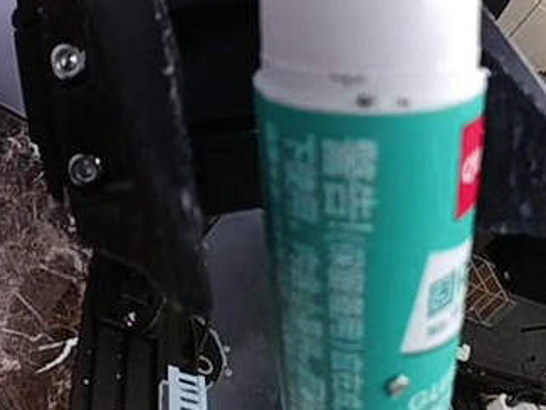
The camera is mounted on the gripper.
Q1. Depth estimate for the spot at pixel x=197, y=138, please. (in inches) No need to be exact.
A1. around 5 inches

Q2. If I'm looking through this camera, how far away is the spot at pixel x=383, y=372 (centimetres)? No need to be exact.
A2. around 6 centimetres

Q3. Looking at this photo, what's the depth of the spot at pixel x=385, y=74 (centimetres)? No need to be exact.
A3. around 5 centimetres

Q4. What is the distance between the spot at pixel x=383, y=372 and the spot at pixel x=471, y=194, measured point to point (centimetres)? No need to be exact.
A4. around 2 centimetres

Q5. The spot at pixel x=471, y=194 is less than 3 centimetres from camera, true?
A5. no

